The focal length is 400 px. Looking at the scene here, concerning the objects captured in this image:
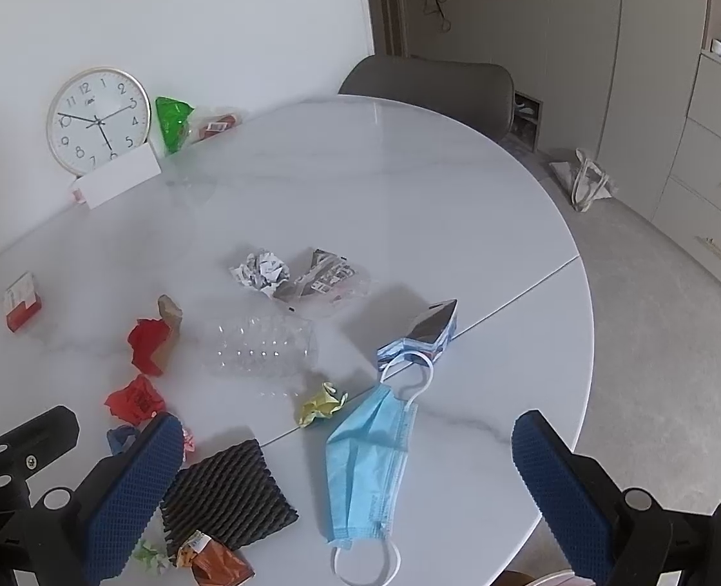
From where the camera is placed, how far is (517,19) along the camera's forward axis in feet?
5.25

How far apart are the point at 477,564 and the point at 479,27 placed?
2.45m

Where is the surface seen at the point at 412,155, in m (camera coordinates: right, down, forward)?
(0.096, -0.254, 0.701)

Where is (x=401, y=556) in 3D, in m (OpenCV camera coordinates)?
(0.038, 0.227, 0.288)

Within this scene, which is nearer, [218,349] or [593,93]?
[218,349]

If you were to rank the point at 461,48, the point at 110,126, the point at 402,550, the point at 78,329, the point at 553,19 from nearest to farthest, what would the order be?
the point at 402,550 → the point at 78,329 → the point at 110,126 → the point at 553,19 → the point at 461,48

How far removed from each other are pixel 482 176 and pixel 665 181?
142.7 cm

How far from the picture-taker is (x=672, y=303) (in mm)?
1283

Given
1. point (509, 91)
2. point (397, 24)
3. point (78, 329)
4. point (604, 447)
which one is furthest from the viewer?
point (397, 24)

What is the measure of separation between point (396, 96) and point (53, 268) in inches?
34.92

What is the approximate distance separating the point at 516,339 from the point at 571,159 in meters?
1.87

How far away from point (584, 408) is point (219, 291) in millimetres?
475

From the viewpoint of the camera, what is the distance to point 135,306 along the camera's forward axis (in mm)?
522

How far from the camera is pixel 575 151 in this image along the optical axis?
1.72 metres

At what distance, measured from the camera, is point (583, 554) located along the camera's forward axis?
0.06 m

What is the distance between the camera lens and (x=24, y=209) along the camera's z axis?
69.8 cm

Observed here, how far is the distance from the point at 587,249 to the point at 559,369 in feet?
4.58

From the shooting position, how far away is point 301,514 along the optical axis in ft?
1.06

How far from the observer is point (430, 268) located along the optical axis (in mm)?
508

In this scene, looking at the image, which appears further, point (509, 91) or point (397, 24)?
point (397, 24)

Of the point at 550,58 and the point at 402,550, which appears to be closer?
the point at 402,550

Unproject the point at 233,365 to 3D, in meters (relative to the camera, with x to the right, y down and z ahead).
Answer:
(-0.147, 0.083, 0.439)

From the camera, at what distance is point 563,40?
145.2cm
